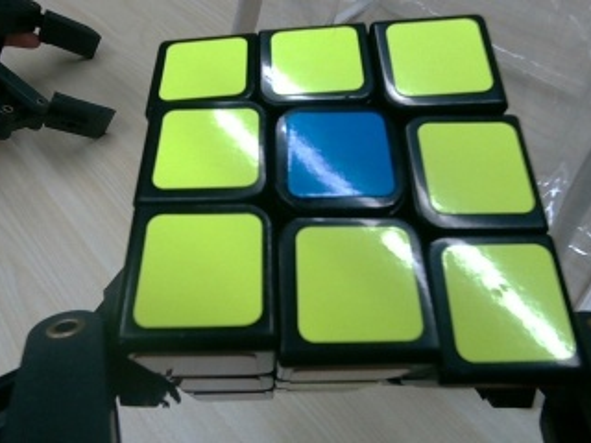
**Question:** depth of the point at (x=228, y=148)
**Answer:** Roughly 75 millimeters.

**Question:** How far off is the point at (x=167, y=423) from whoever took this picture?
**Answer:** Roughly 188 millimeters.

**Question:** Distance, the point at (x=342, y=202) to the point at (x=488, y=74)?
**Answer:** Roughly 41 millimeters.

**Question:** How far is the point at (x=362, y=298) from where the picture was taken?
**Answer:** Roughly 63 millimeters.

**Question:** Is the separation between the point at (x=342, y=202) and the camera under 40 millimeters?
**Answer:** No.

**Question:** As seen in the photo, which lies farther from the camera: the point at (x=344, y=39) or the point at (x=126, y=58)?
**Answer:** The point at (x=126, y=58).

